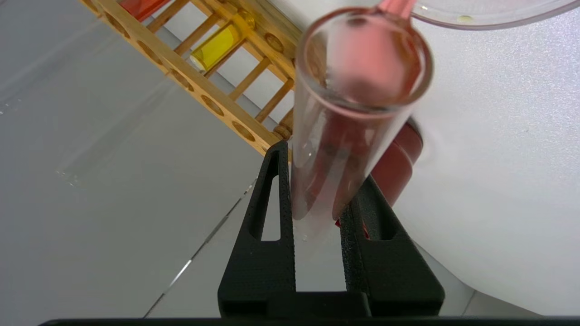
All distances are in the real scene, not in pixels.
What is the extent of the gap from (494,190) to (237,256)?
0.234 m

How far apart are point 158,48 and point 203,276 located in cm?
30.9

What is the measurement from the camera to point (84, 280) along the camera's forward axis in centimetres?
36.5

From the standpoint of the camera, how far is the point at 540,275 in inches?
11.55

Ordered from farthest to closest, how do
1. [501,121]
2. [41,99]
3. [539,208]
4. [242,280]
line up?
1. [41,99]
2. [539,208]
3. [501,121]
4. [242,280]

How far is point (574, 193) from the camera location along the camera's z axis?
0.593 feet

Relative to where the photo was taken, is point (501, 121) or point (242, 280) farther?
point (501, 121)

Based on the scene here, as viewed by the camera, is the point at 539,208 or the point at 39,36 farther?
the point at 39,36

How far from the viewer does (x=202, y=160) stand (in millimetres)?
408

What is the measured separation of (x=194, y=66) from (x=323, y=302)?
0.675 feet

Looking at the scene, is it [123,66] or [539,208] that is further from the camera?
[123,66]

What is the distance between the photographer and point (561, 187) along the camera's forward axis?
18.4cm

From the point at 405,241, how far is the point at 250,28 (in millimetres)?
213

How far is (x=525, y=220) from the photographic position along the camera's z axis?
23.6 cm

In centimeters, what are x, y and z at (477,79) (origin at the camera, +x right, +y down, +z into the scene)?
(10.6, -4.5, 16.0)

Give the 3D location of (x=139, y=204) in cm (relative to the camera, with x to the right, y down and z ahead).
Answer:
(-19.6, 5.8, 38.5)

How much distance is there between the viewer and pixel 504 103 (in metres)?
0.162

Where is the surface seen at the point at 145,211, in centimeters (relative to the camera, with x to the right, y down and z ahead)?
(-18.8, 6.8, 38.6)

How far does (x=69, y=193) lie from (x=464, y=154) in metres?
0.439

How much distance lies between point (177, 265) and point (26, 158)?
23.1 cm

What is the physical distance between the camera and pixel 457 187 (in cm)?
26.2

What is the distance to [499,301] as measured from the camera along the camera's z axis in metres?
0.508

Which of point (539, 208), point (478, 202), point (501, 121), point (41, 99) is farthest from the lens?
point (41, 99)
